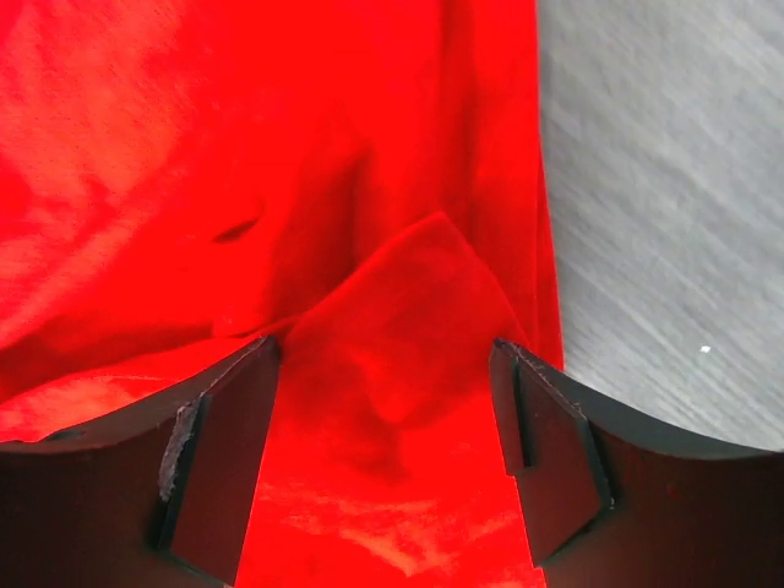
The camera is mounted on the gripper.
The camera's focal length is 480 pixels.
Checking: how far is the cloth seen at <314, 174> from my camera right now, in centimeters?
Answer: The range from the camera to the cloth seen at <314, 174> is 13.4 cm.
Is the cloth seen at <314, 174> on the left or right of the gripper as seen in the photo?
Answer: From the hand's current position, the cloth seen at <314, 174> is to the left.
